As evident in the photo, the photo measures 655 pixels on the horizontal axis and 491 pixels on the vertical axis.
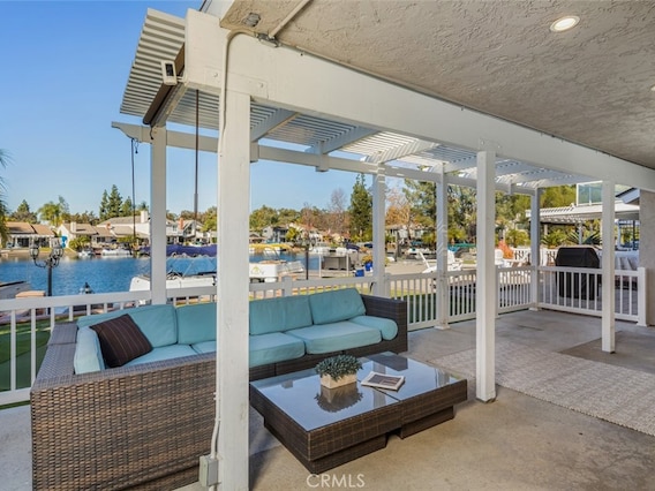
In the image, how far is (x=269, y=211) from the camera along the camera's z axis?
672cm

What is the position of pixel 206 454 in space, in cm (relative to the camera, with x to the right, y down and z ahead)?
(-71, 124, 218)

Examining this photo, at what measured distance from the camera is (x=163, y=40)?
2.54 meters

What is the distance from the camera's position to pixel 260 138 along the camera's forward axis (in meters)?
4.51

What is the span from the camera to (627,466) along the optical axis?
2.31 metres

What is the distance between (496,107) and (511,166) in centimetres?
361

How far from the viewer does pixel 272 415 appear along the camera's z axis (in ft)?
8.12

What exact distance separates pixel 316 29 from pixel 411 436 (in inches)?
108

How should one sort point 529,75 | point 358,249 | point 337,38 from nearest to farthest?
point 337,38 < point 529,75 < point 358,249

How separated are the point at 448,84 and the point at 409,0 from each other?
3.64 feet

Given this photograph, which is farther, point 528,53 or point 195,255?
point 195,255

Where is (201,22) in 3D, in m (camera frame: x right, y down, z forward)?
(-0.64, -1.13, 1.88)

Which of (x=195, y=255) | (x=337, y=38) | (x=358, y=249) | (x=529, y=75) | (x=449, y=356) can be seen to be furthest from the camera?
(x=358, y=249)

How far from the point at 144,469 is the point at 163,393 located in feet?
1.34

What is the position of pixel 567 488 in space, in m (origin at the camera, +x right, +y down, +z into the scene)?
(1.38, 1.40, 2.09)

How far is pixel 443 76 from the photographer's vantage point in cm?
259

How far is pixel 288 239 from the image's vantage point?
699 cm

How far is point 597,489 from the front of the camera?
6.82 ft

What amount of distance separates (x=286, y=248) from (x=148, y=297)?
3.20m

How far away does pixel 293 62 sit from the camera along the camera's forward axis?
221 cm

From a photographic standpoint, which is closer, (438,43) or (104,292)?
(438,43)

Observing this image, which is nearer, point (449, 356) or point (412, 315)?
point (449, 356)

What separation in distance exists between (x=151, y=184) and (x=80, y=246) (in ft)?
5.27
